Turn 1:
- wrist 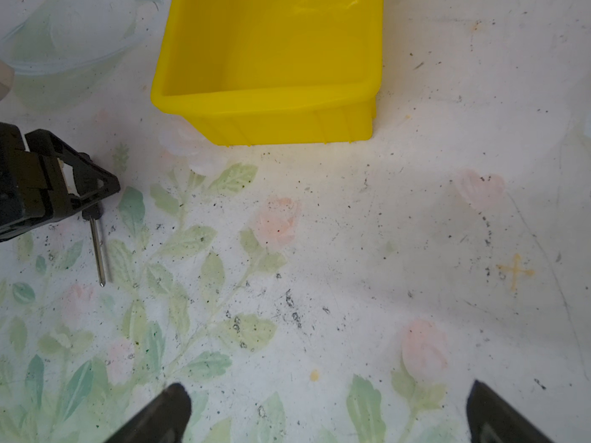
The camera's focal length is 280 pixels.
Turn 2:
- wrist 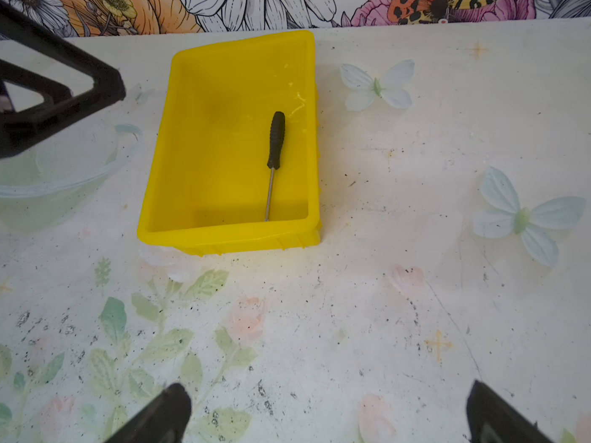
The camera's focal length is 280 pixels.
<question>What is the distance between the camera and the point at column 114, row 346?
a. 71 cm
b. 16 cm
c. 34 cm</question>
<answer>c</answer>
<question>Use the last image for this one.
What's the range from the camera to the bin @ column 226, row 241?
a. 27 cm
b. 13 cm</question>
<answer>a</answer>
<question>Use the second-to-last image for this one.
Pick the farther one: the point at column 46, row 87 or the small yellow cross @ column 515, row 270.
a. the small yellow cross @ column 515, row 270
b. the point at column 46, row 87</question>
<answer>b</answer>
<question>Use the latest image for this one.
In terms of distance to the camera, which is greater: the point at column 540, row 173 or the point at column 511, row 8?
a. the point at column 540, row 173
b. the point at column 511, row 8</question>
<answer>b</answer>
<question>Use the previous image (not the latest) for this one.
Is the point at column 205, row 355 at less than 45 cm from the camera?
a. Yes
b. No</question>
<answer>a</answer>
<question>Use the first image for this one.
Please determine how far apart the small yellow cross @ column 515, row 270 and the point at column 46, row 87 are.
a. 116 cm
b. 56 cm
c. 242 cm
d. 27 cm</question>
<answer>b</answer>
